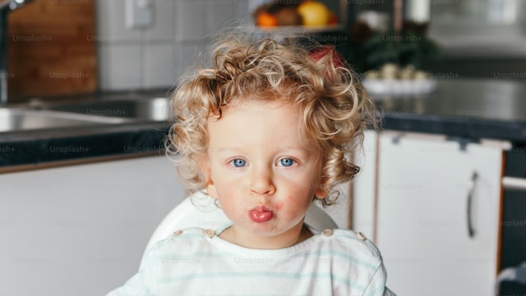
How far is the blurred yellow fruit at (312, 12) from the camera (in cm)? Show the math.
Edges: (298, 12), (330, 12)
True size ≈ 10.1 cm
Apparent size = 330 - 298 = 32 px
Focal length ≈ 860 px
Depth = focal length · true size / apparent size = 860 · 10.1 / 32 = 271.4 cm
